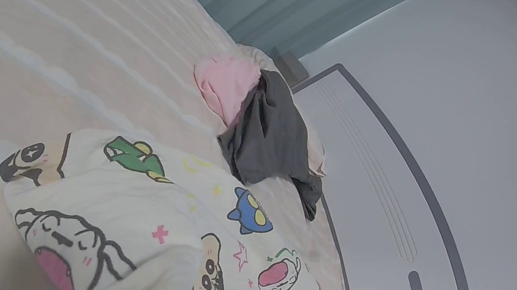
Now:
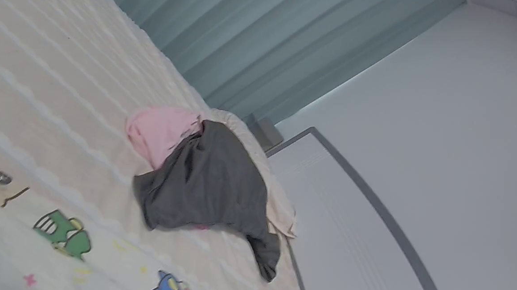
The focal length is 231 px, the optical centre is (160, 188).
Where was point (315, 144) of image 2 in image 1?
[342, 81]
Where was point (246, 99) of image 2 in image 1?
[267, 33]
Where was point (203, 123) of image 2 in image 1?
[263, 75]
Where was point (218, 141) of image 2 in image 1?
[279, 94]
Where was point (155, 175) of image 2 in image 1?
[234, 132]
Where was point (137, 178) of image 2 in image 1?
[220, 138]
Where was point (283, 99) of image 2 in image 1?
[307, 33]
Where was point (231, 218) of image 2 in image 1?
[288, 166]
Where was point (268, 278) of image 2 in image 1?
[310, 218]
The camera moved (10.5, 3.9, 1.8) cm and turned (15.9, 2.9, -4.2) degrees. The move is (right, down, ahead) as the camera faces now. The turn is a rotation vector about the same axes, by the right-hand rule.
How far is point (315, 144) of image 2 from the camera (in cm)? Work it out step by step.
Same point in image 1: (342, 81)
Lens distortion: too large to triangulate
Depth by eye: about 115.3 cm
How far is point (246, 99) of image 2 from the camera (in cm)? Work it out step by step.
Same point in image 1: (267, 33)
Lens distortion: too large to triangulate
Depth by eye: about 151.1 cm
